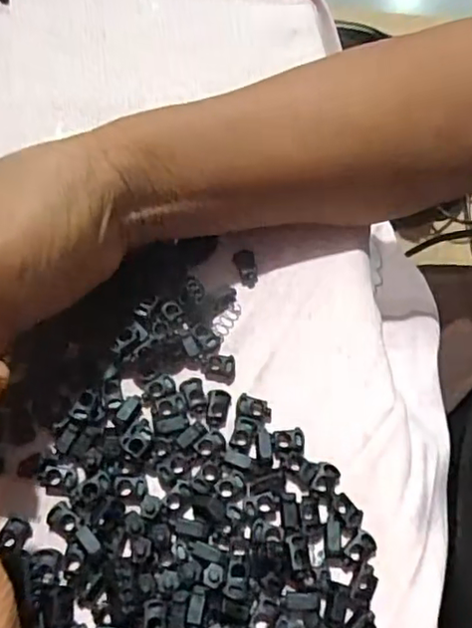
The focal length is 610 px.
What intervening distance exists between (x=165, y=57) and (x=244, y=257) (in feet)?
0.467

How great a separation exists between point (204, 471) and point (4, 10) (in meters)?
0.301

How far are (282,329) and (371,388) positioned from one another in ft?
0.162

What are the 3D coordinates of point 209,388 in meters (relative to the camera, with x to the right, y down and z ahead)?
(-0.012, 0.034, 0.282)

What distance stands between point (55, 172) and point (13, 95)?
0.147 metres

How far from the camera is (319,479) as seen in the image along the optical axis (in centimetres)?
26.7

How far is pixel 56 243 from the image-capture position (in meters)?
0.216

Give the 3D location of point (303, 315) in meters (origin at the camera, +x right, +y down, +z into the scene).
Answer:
(0.033, 0.001, 0.299)

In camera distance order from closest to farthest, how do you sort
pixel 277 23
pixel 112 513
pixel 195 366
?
pixel 112 513, pixel 195 366, pixel 277 23

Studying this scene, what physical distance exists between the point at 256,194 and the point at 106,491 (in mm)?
143

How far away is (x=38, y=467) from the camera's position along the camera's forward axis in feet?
0.861

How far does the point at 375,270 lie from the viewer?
1.324 ft

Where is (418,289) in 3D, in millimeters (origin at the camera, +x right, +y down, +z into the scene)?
(119, -16, 398)

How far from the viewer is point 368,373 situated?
0.287 metres

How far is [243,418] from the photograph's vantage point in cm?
27.4

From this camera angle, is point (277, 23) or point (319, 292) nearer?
point (319, 292)

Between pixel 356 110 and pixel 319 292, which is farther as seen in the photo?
pixel 319 292

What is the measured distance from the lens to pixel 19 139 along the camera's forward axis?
33.0cm

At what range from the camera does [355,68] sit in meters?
0.281

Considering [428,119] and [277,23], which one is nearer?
[428,119]

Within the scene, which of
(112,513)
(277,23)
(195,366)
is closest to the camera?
(112,513)

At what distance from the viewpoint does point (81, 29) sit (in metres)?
0.361

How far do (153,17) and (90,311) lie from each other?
19.3 centimetres
